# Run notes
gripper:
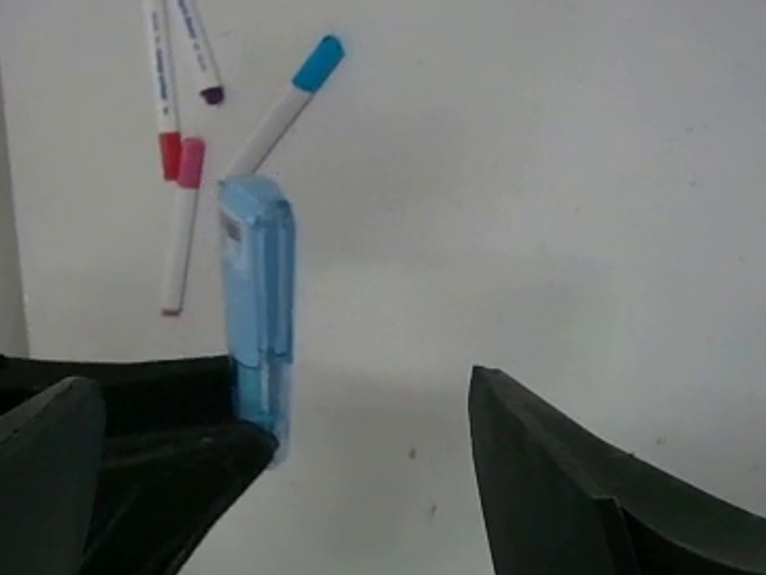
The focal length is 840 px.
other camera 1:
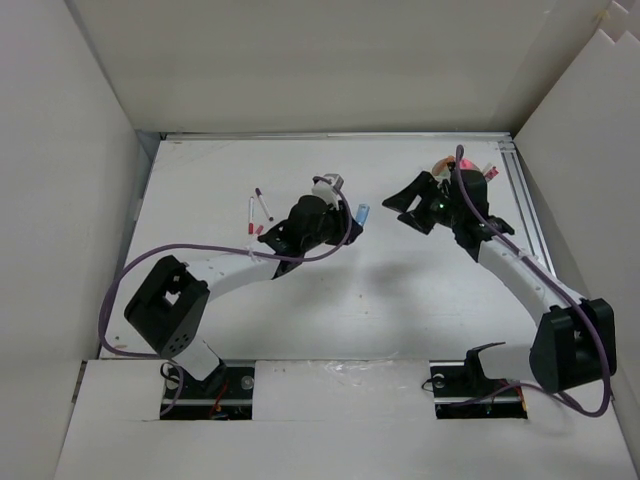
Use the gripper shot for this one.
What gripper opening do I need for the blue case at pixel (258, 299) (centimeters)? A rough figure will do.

2 cm

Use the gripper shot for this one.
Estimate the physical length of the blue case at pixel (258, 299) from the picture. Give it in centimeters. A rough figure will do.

7 cm

